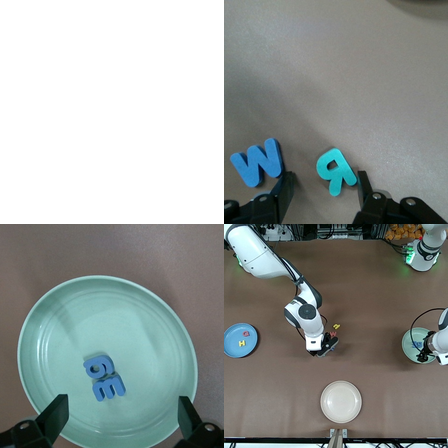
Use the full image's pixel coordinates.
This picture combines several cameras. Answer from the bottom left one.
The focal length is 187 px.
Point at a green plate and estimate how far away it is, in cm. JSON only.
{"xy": [47, 313], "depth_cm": 20.8}
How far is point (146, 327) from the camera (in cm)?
20.3
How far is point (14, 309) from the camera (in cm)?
23.1
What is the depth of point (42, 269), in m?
0.214
